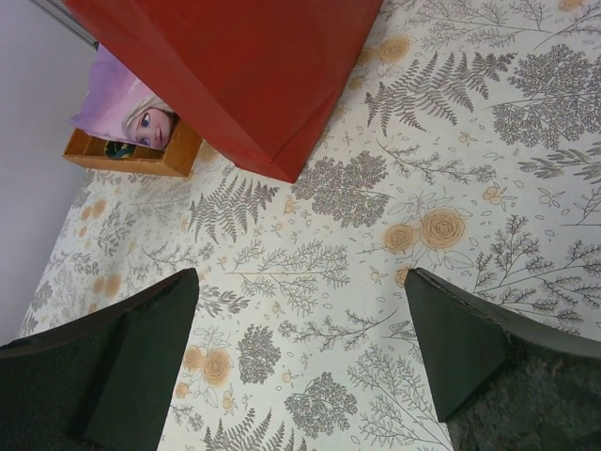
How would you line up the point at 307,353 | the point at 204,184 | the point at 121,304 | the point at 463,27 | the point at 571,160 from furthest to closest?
1. the point at 204,184
2. the point at 463,27
3. the point at 307,353
4. the point at 571,160
5. the point at 121,304

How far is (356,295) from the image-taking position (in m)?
0.362

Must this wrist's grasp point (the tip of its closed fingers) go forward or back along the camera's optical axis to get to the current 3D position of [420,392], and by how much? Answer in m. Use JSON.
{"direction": "forward", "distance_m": 0.154}

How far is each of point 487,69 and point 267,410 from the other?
40.9 cm

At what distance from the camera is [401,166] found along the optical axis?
382 millimetres

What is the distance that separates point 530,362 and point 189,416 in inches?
17.05

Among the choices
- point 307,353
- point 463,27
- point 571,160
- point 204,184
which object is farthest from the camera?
point 204,184

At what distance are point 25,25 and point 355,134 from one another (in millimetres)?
709

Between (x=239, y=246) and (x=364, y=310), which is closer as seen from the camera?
(x=364, y=310)

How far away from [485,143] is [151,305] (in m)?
0.337

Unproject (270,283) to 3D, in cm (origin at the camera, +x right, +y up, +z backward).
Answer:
(-3.7, -6.1, -42.0)

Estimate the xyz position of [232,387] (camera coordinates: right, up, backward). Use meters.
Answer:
(-0.078, -0.172, -0.400)

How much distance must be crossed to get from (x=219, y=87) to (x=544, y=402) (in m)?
0.317

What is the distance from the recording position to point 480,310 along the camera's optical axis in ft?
0.318

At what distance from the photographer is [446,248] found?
0.331 metres

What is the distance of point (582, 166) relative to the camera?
0.295 metres

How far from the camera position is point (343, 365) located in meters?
0.345

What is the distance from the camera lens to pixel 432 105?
1.269 ft

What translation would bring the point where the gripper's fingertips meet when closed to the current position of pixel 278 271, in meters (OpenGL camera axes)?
(-0.028, -0.028, -0.271)

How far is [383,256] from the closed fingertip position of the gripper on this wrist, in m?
0.226

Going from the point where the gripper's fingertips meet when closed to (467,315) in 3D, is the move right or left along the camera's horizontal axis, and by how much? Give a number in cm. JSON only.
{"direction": "right", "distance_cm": 4.3}

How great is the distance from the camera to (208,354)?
43.2cm

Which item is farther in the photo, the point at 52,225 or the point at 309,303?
the point at 52,225

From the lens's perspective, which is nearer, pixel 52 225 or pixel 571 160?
pixel 571 160

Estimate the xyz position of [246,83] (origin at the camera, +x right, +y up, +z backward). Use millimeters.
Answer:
(-52, 133, -333)

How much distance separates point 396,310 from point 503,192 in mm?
141

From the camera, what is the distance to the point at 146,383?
0.102 m
